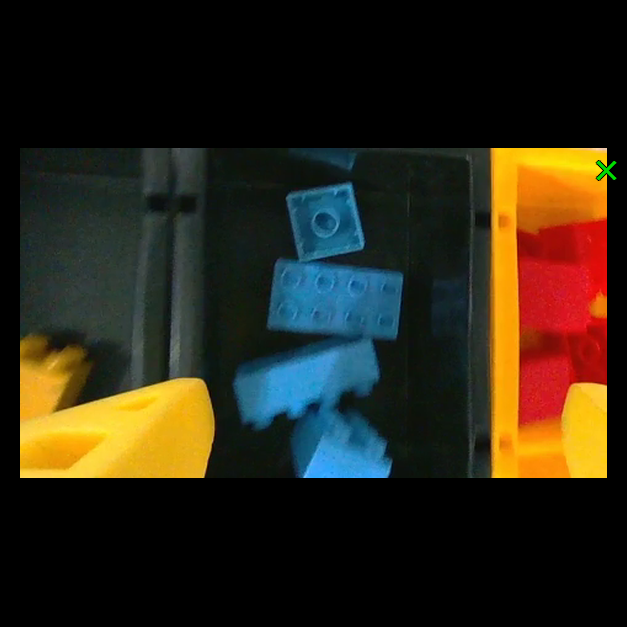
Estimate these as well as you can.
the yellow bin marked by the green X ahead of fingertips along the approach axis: 0.136m
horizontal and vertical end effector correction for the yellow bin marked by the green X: Right 0.095m, then up 0.001m
